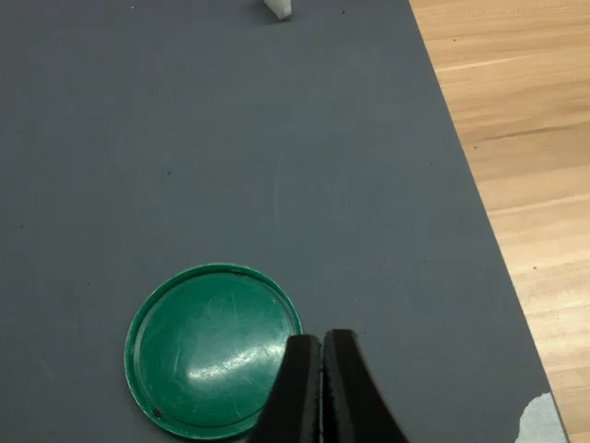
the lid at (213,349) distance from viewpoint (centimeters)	27
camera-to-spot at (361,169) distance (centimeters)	33
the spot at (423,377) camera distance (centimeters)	27
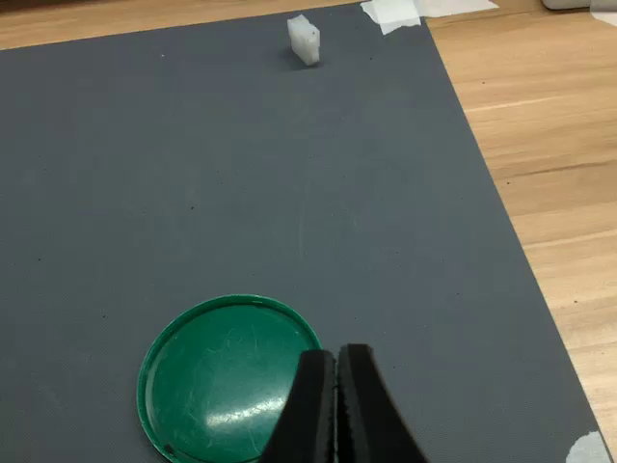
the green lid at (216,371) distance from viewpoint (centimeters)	28
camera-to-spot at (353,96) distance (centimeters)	39
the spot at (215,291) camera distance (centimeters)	31
